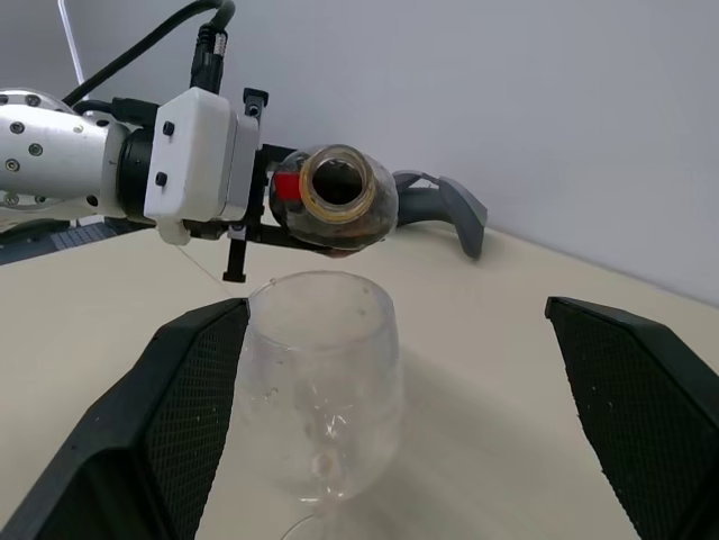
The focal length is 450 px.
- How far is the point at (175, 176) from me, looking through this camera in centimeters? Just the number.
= 18.1
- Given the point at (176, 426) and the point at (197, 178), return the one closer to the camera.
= point at (176, 426)
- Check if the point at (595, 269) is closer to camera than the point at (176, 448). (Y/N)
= N
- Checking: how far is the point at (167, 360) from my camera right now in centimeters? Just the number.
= 6.7
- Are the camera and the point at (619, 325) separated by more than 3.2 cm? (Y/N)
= Y
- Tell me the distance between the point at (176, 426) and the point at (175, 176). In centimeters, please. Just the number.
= 14.0
